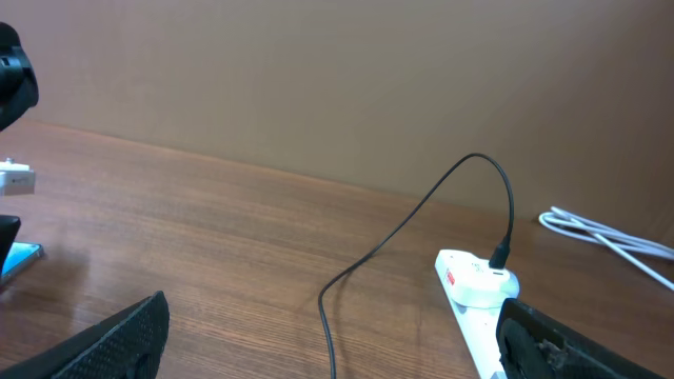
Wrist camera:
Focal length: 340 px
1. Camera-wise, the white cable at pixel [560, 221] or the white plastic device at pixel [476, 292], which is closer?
the white plastic device
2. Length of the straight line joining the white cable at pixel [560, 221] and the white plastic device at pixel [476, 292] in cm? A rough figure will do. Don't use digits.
thirty-six centimetres
